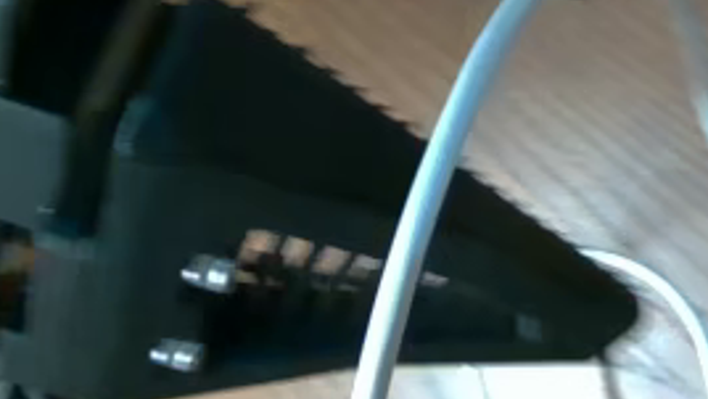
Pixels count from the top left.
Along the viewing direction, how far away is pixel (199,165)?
~8.6 centimeters.

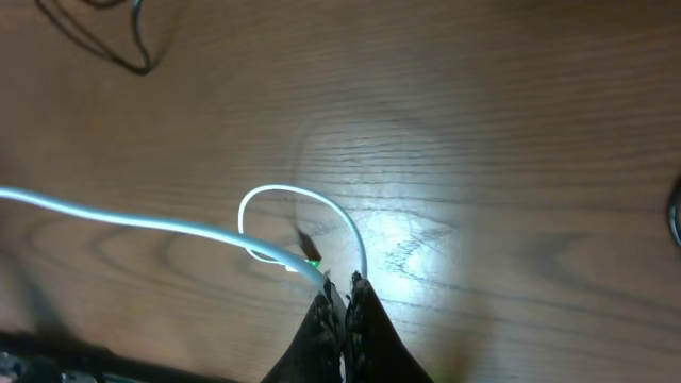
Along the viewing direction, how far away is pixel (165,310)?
~37.4 centimeters.

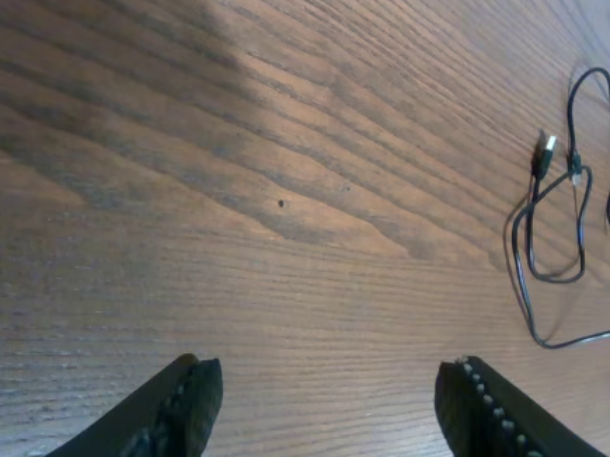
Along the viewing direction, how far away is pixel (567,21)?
~34.7 centimeters.

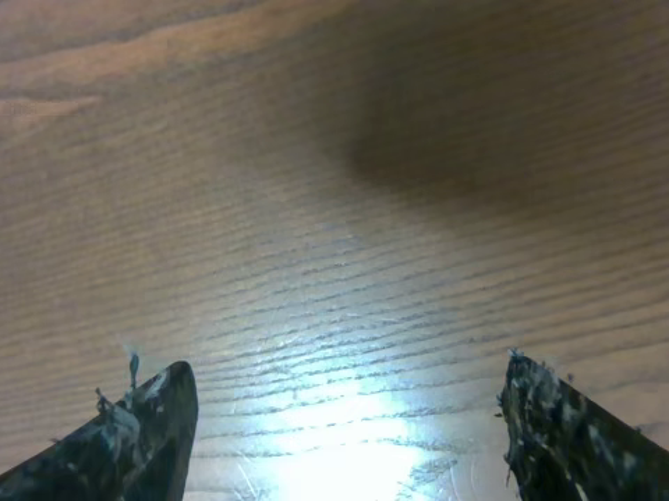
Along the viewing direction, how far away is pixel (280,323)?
~19.2 centimeters.

